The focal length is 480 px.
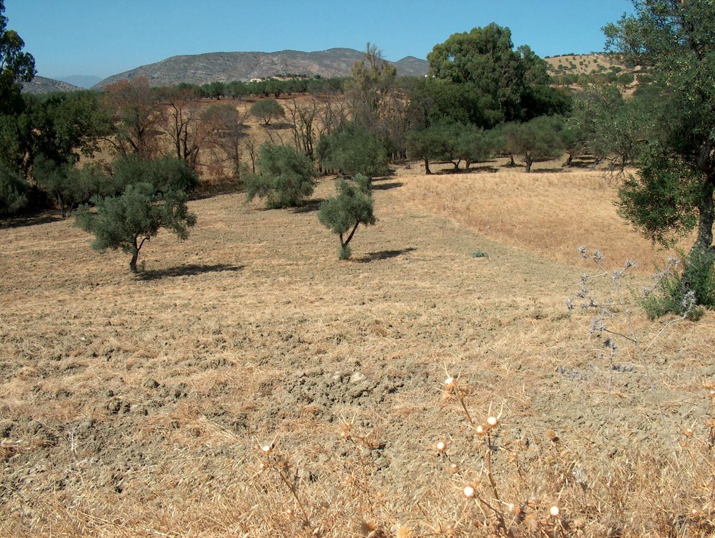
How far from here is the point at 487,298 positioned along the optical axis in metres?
10.0

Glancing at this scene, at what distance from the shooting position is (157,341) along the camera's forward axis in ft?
24.0

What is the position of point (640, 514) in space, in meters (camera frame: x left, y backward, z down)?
(-1.28, -2.20, 1.11)

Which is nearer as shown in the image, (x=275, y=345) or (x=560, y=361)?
(x=560, y=361)

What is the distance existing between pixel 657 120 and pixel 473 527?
28.5ft

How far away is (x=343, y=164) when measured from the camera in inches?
1299

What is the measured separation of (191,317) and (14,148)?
1134 inches

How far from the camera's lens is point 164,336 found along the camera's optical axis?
7582mm

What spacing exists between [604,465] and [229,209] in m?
28.2

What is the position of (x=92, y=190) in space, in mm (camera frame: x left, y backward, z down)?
(15883, -29031, -4718)

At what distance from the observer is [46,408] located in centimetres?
496

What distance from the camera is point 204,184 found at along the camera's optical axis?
123ft

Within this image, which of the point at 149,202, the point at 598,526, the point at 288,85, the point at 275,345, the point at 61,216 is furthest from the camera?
the point at 288,85

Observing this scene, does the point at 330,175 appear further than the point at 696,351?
Yes

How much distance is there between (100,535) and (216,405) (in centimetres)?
254

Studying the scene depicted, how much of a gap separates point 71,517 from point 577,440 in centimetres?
338

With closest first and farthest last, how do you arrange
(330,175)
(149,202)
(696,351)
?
(696,351) → (149,202) → (330,175)

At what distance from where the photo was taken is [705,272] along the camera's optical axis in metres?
6.84

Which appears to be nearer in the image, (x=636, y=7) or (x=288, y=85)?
(x=636, y=7)

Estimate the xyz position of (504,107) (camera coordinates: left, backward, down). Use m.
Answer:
(-16.69, -55.03, -18.34)

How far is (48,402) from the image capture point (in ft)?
16.8

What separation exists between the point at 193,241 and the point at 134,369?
15.9 metres

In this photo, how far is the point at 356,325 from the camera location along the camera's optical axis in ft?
25.5
